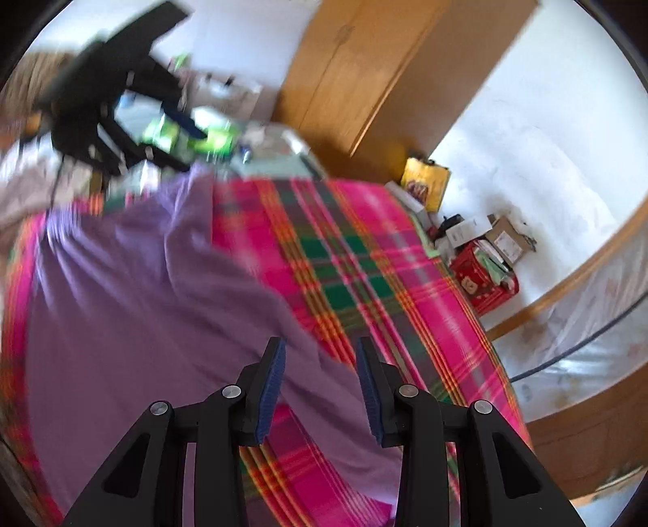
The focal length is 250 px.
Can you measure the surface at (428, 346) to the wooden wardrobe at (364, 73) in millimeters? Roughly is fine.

1008 millimetres

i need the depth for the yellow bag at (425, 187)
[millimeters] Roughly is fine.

1113 millimetres

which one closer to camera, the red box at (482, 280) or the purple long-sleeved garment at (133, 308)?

The purple long-sleeved garment

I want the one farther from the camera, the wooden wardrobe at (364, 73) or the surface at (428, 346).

The wooden wardrobe at (364, 73)

